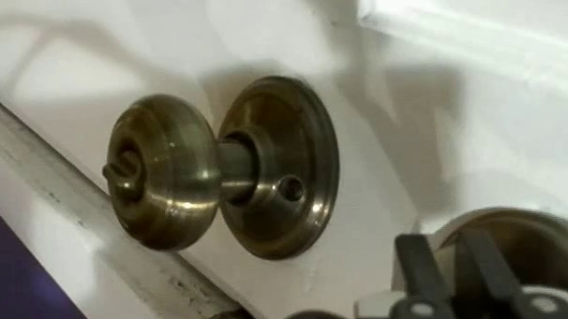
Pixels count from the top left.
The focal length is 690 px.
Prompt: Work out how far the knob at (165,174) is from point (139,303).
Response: Roughly 10.5 centimetres.

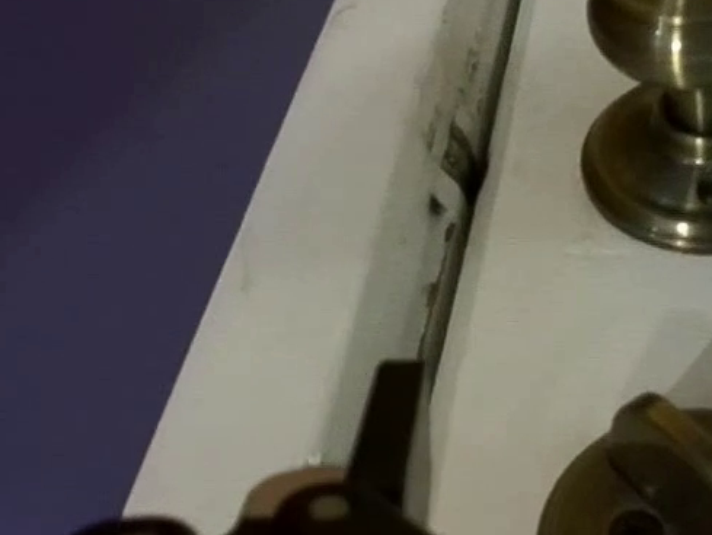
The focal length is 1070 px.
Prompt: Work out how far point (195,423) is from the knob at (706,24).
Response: Roughly 13.6 centimetres.

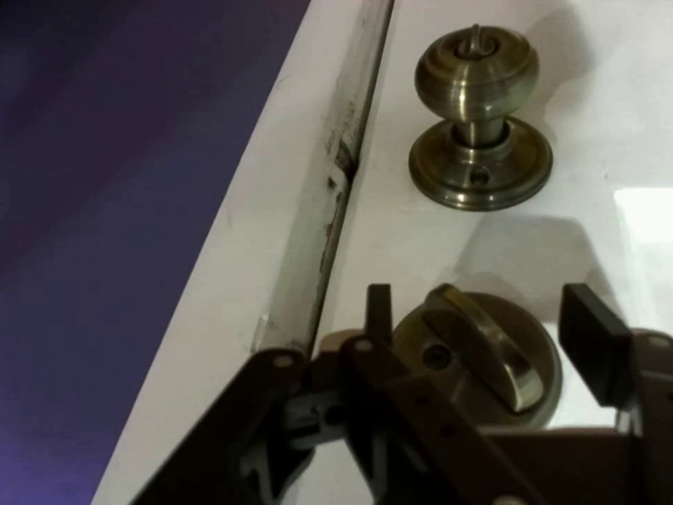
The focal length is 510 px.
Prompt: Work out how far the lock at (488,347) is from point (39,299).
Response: Roughly 20.8 centimetres.

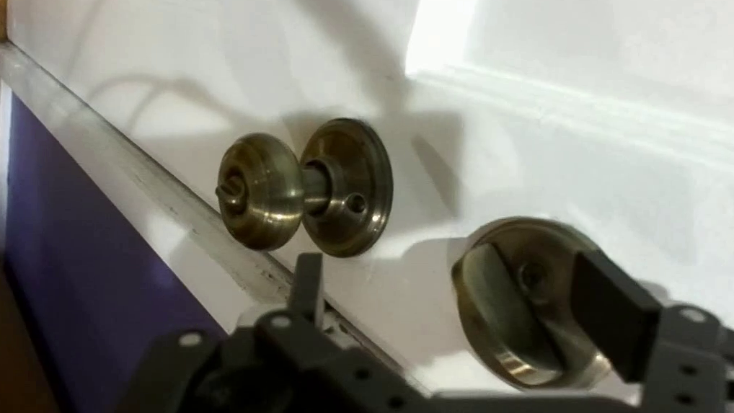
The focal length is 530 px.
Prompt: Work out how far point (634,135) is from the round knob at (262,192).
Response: Roughly 13.6 centimetres.

